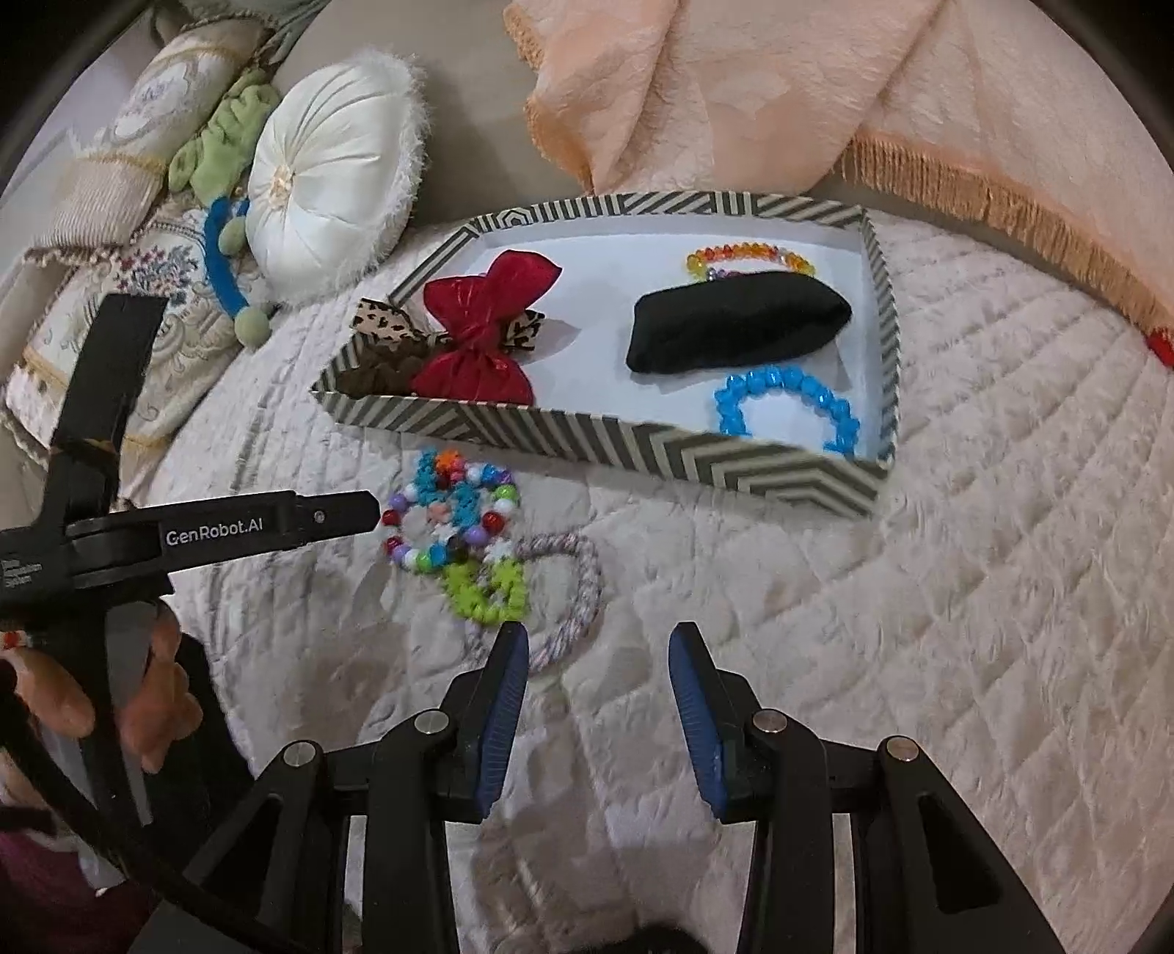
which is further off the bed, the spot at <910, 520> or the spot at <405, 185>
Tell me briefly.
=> Of the spot at <910, 520> and the spot at <405, 185>, the spot at <405, 185> is higher.
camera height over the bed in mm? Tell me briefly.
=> The lens's height over the bed is 151 millimetres.
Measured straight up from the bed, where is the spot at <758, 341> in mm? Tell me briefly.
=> Relative to the bed, the height of the spot at <758, 341> is 21 millimetres.
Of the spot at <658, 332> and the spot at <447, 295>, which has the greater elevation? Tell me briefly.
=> Of the spot at <658, 332> and the spot at <447, 295>, the spot at <447, 295> is higher.
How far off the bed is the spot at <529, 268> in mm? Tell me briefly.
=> The spot at <529, 268> is 48 millimetres above the bed.
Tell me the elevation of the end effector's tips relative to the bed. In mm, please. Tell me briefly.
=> The fingertips are 26 millimetres off the bed.
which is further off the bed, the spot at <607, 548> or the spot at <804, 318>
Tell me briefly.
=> The one that's higher is the spot at <804, 318>.
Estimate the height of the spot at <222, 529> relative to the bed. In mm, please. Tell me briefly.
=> Relative to the bed, the height of the spot at <222, 529> is 95 millimetres.
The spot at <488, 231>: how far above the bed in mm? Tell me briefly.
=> Measured up from the bed, the spot at <488, 231> is at 25 millimetres.
